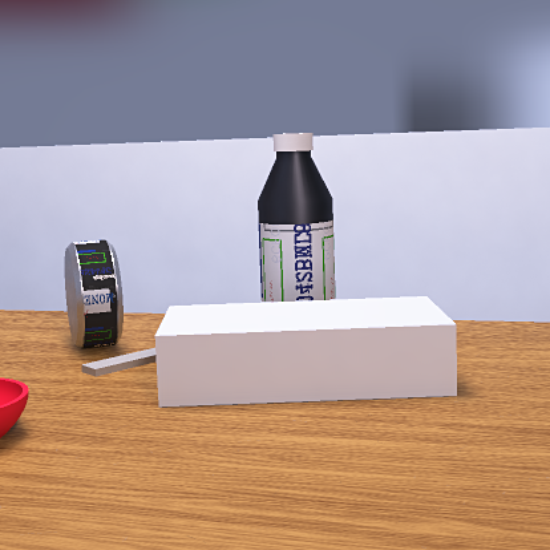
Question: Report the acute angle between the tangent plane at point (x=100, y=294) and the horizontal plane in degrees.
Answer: 81

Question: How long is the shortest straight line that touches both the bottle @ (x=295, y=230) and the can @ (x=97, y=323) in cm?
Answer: 10.6

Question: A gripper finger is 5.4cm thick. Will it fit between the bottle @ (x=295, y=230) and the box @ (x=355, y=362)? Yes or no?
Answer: No

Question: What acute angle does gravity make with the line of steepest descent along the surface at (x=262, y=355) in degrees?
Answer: 0

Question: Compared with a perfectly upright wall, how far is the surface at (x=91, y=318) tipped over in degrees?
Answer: 16

